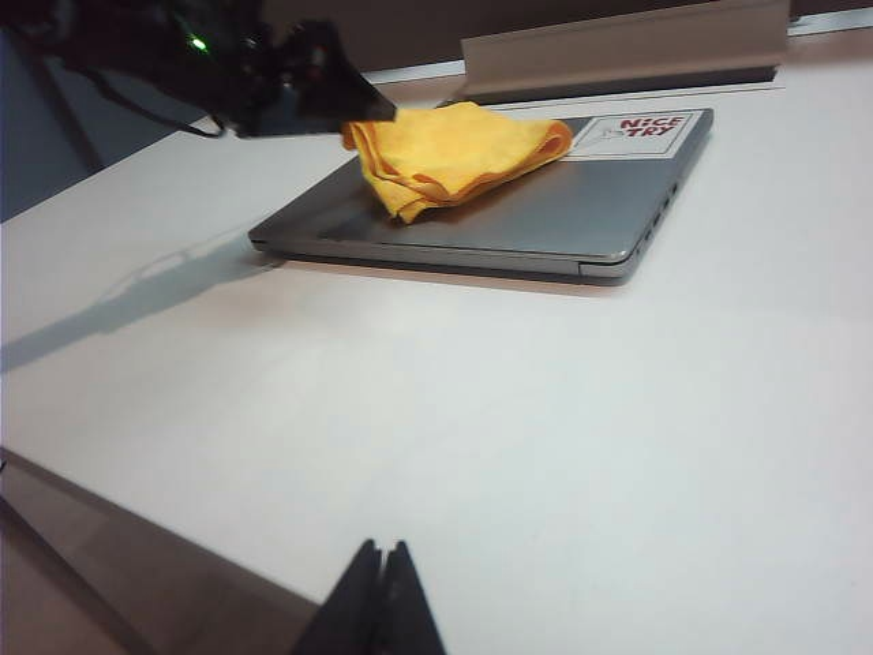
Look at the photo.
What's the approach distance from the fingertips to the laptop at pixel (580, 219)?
0.312 m.
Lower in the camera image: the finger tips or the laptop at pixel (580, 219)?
The finger tips.
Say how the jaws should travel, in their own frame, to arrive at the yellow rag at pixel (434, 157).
Left 0.007 m, down 0.057 m, forward 0.410 m.
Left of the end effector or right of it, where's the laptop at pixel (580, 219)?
Right.
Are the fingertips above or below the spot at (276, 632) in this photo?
Above.
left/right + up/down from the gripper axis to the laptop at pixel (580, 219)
Right 0.089 m, down 0.067 m.
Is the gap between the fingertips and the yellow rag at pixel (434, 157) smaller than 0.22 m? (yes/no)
No.
